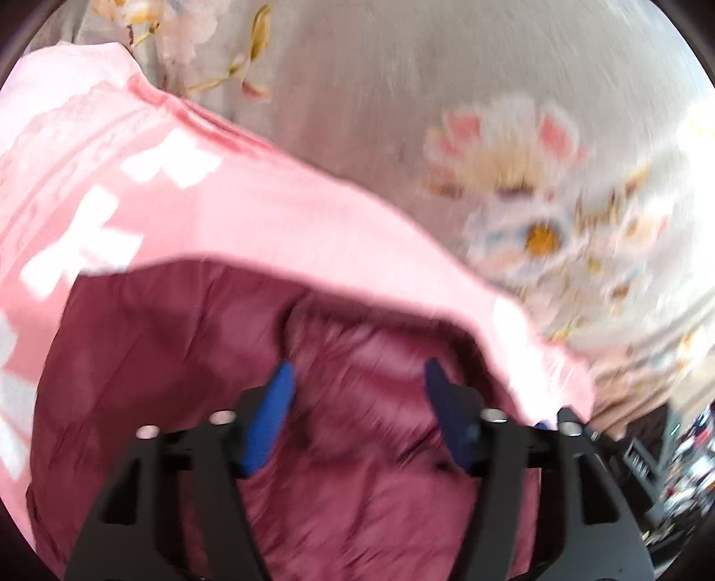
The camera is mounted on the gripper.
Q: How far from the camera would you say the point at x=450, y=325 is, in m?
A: It's 0.259 m away.
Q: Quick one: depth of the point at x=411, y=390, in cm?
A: The depth is 25.0 cm.
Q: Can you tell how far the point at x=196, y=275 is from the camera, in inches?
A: The depth is 6.9 in.
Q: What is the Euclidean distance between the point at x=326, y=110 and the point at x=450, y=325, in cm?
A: approx 26.5 cm
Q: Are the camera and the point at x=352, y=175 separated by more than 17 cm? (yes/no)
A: yes
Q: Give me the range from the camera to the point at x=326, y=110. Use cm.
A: Somewhere near 25.6 cm.
